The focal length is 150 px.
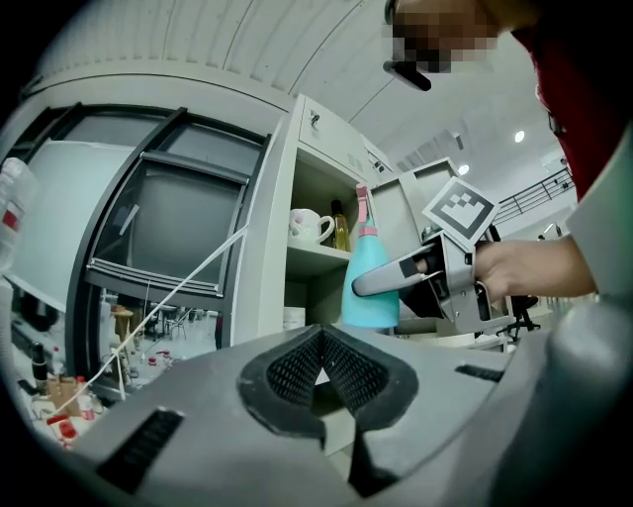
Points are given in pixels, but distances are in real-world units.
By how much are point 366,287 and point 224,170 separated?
1.215 meters

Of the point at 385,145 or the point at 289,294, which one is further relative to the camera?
the point at 385,145

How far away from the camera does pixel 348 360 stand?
7.5cm

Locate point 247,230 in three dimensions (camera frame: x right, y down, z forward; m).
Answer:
(-0.300, -0.092, 0.591)

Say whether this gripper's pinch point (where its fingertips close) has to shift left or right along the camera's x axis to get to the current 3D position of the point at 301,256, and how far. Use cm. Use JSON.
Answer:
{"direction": "left", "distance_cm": 4.8}

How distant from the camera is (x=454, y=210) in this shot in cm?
11.9

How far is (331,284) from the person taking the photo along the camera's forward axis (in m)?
0.524

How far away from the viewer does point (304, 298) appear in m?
0.643

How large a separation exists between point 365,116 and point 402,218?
184.7cm

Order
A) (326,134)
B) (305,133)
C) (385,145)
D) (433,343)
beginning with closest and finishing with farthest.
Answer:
(433,343) < (305,133) < (326,134) < (385,145)

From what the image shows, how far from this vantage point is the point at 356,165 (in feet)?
1.459

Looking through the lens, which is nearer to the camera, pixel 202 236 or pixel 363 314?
pixel 363 314

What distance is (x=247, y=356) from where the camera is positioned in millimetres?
64

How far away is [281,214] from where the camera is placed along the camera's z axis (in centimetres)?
22.2

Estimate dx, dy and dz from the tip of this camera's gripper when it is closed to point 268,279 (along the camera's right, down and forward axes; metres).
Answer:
(-0.071, -0.019, 0.070)

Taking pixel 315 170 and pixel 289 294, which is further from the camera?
pixel 289 294

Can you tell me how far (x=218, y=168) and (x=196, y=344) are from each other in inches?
47.62

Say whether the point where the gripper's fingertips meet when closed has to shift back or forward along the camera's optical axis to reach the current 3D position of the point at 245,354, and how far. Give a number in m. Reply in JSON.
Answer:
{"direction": "back", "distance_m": 0.044}

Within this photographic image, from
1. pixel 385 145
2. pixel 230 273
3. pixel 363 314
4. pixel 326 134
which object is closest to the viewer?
pixel 363 314

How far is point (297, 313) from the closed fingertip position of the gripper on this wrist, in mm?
145

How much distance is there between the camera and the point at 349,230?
496 millimetres

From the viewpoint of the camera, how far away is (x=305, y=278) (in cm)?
63.2

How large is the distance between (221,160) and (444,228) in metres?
1.580

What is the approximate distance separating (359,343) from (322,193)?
0.448 metres

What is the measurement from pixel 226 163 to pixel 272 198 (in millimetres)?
1333

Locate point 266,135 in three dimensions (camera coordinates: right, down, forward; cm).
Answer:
(-54.8, -122.8, 128.0)

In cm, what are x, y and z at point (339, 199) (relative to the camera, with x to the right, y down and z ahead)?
(7.1, -17.9, 48.8)
